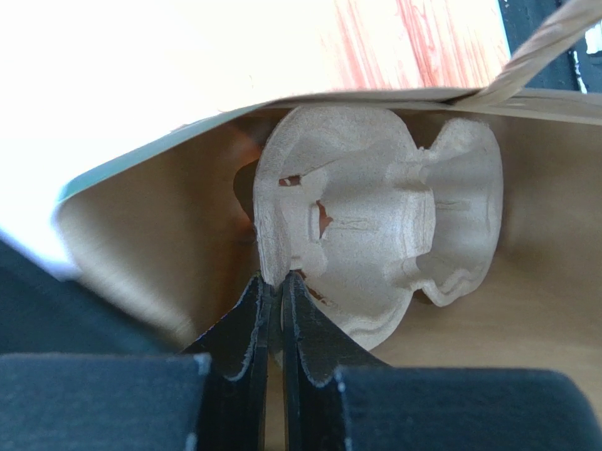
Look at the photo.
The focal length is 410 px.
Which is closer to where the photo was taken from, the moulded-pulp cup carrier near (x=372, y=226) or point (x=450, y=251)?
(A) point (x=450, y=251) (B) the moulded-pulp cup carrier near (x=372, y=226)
(B)
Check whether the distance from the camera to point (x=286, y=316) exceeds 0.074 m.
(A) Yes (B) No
(A)
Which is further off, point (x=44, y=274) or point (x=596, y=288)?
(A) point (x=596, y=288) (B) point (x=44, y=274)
(A)
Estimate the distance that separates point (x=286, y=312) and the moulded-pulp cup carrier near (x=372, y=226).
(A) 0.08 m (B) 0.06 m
(A)
